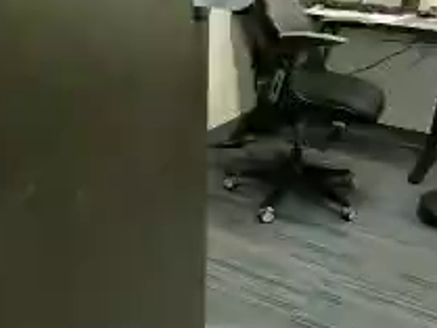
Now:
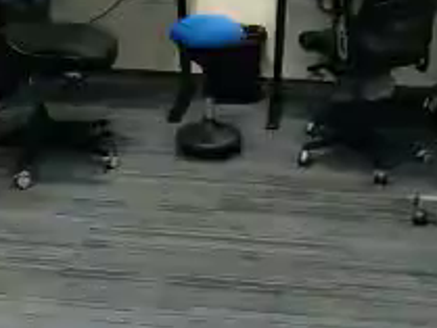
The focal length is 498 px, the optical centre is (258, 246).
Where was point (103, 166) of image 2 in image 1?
[341, 216]
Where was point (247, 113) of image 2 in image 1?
out of view
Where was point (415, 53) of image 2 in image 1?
out of view
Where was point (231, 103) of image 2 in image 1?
out of view
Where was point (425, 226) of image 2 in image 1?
out of view
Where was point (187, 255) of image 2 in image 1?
out of view
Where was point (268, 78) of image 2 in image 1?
out of view
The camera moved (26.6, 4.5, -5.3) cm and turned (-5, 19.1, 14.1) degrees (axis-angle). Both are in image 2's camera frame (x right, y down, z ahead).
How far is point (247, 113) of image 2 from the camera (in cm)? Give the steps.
In image 1: out of view, so can't triangulate
Depth by eye ≈ 287.7 cm
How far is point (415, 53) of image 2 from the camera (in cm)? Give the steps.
In image 1: out of view, so can't triangulate
Depth by eye ≈ 210.6 cm
